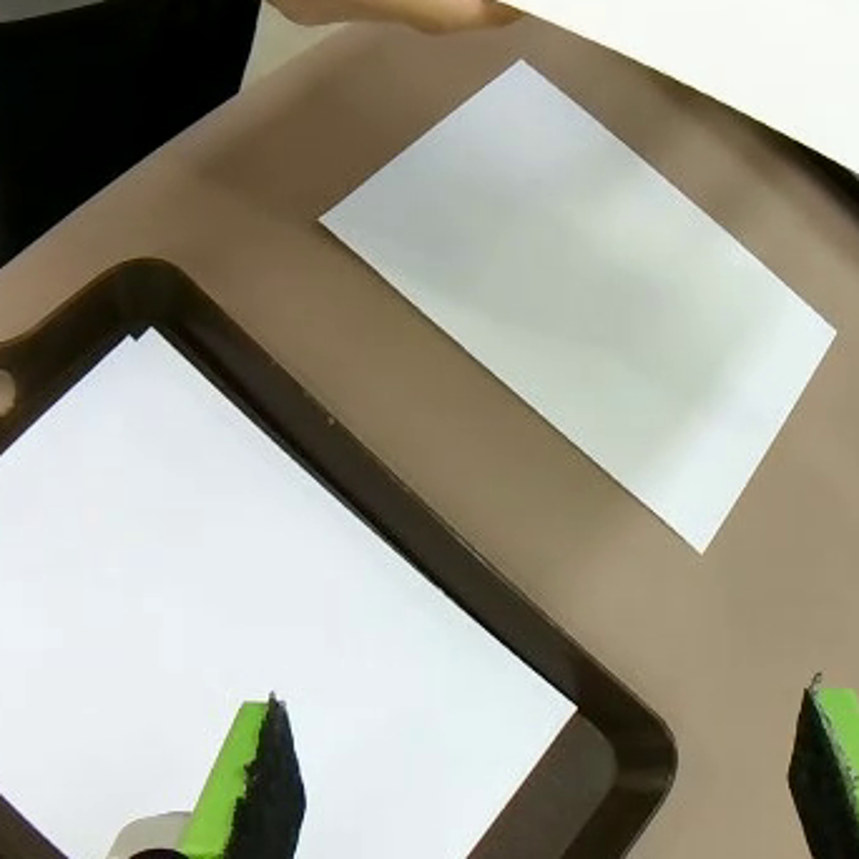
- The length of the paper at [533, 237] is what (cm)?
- approximately 29.2 centimetres
